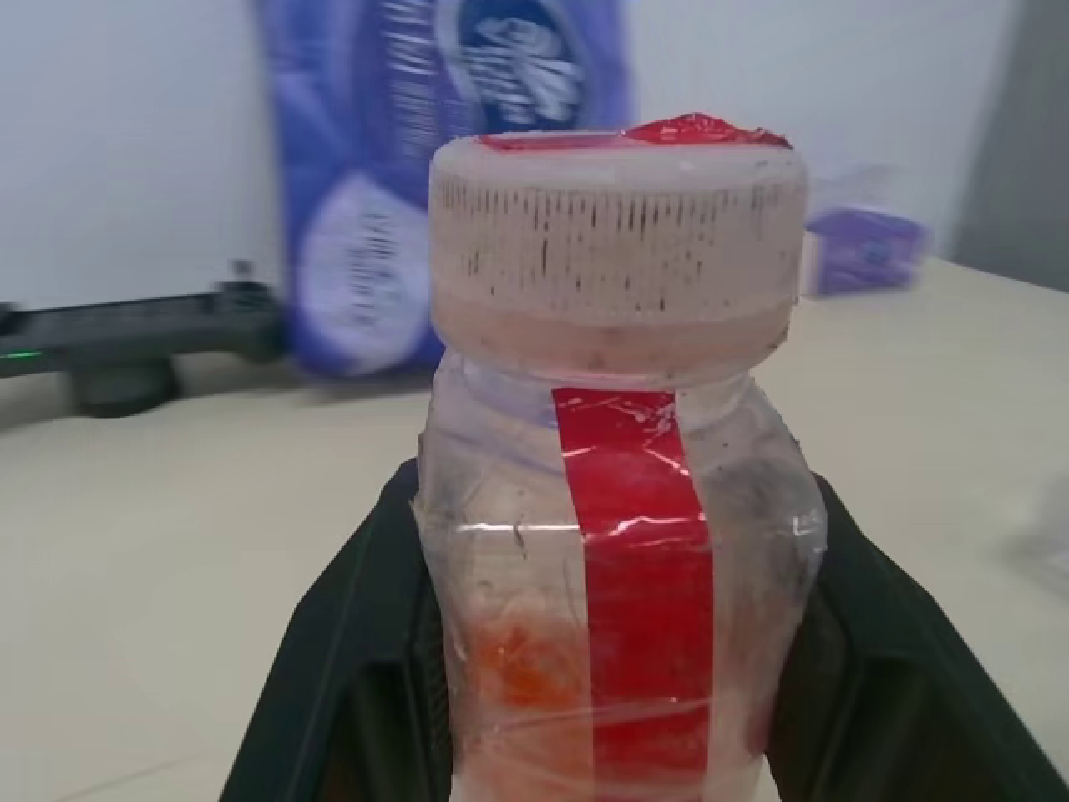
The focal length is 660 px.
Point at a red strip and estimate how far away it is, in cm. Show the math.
Location: (647, 550)
Edges: (588, 598), (712, 585)
Span in the image = sqrt((712 - 588)^2 + (598 - 585)^2) = 125 px
Real span: about 1.1 cm
Depth = focal length * real span / span in the image = 660 * 1.1 / 125 = 5.8 cm
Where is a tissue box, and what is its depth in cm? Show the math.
Location: (859, 249)
Edges: (864, 211), (864, 289)
Span in the image = 289 - 211 = 78 px
Real span: about 7.3 cm
Depth = focal length * real span / span in the image = 660 * 7.3 / 78 = 61.8 cm
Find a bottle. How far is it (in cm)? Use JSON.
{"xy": [622, 510], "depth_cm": 5.9}
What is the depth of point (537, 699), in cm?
6.4
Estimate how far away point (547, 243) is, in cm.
5.8
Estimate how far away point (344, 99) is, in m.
0.386
